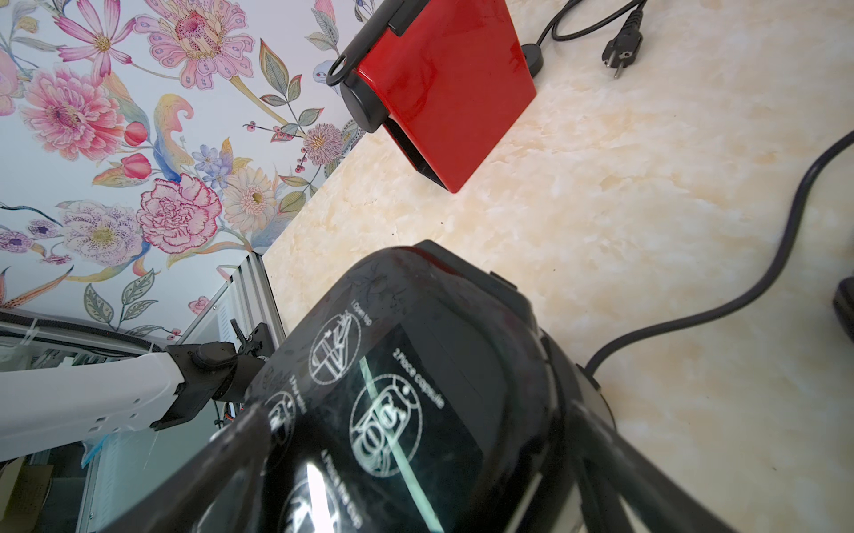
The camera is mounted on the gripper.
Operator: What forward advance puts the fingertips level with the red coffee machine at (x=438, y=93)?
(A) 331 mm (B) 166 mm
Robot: A
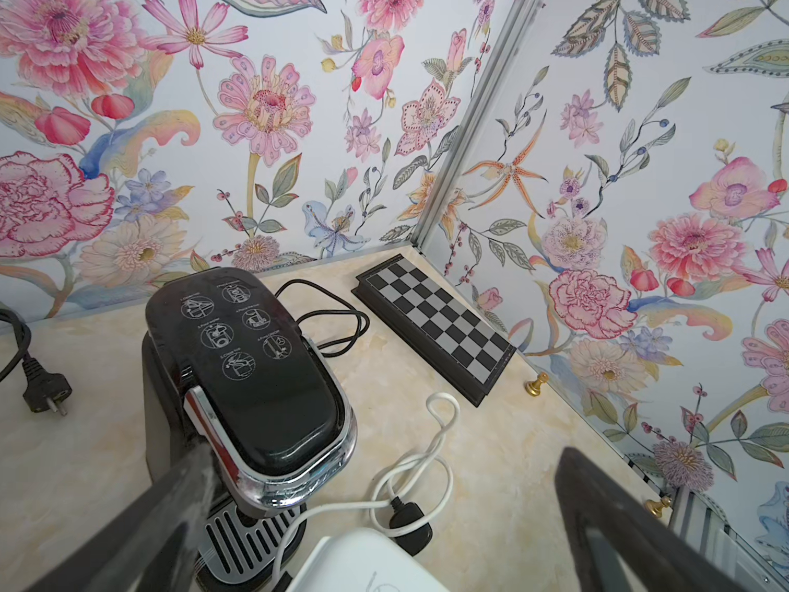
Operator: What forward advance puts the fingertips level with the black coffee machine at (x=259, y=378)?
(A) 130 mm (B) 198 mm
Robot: A
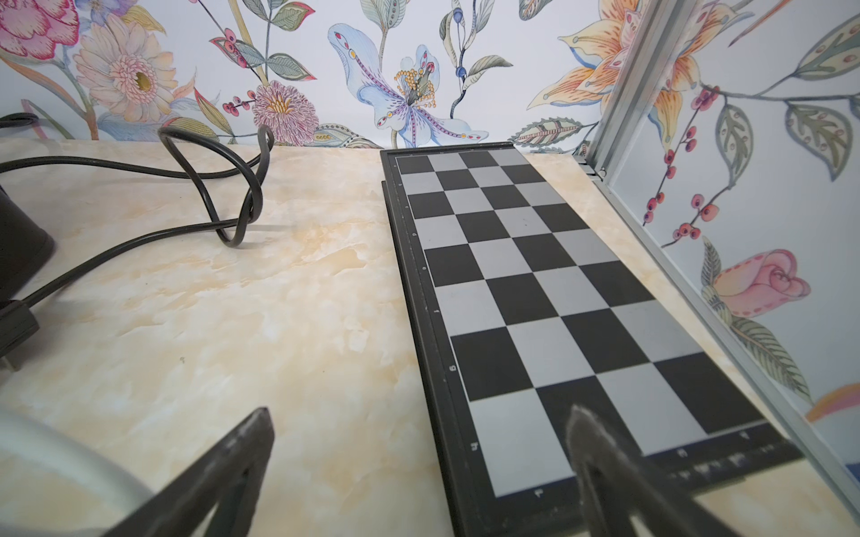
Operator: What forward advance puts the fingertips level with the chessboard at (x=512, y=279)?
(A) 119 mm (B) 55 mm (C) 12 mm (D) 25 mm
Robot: A
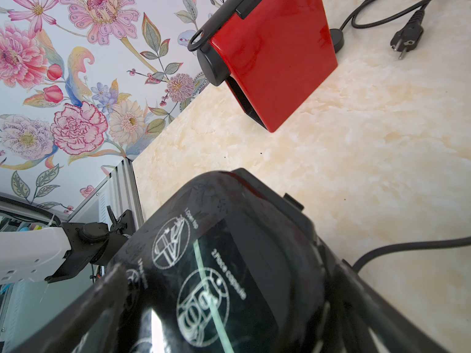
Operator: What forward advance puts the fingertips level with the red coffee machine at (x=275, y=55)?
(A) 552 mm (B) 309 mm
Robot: B
